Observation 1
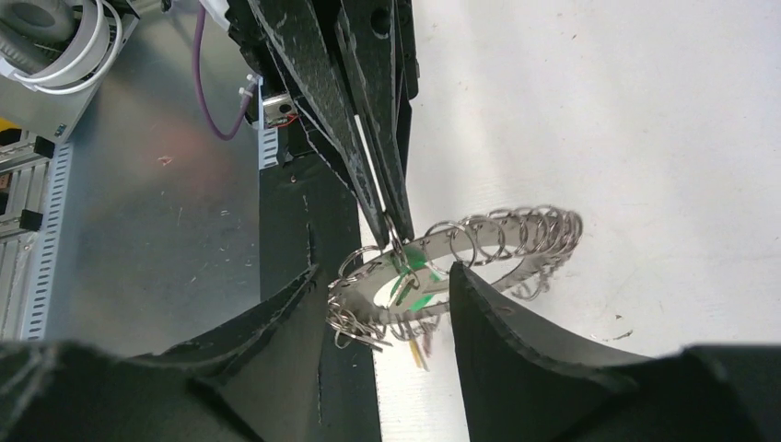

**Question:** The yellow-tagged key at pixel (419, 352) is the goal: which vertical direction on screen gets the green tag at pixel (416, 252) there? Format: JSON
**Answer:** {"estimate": "down"}

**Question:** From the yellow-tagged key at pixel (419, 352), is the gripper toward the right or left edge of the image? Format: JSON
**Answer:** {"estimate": "left"}

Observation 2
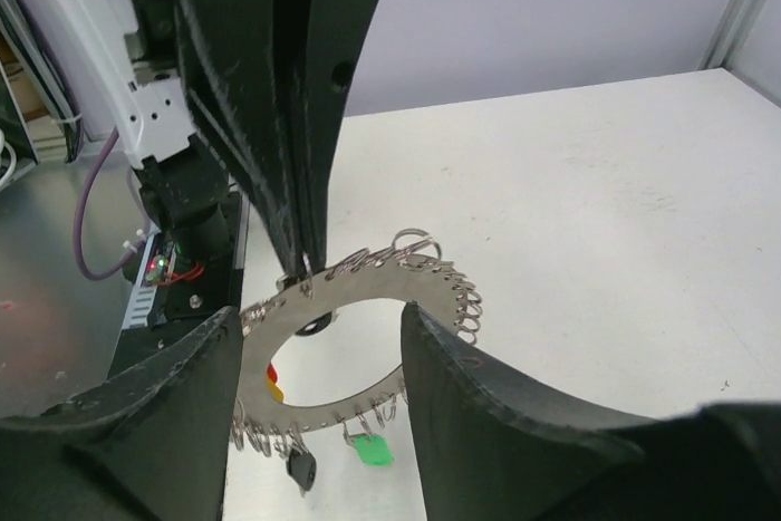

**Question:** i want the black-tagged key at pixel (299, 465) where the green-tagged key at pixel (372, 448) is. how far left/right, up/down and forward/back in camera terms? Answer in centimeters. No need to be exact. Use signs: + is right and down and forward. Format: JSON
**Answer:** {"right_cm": 6, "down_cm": 0, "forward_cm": 2}

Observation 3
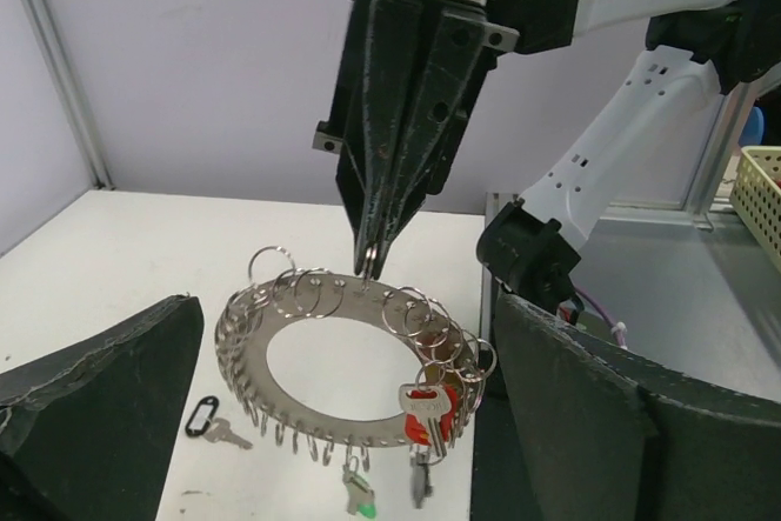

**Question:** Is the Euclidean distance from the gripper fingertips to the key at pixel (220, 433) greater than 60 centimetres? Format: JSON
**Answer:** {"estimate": false}

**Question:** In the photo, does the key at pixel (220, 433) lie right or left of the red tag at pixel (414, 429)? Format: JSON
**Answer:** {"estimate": "left"}

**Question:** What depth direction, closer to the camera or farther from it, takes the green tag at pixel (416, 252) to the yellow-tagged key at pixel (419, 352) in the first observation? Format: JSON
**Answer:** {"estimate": "farther"}

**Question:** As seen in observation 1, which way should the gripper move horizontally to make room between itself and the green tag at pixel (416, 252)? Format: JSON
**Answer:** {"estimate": "left"}

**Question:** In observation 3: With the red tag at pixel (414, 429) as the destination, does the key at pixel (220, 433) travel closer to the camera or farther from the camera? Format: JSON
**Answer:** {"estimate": "closer"}

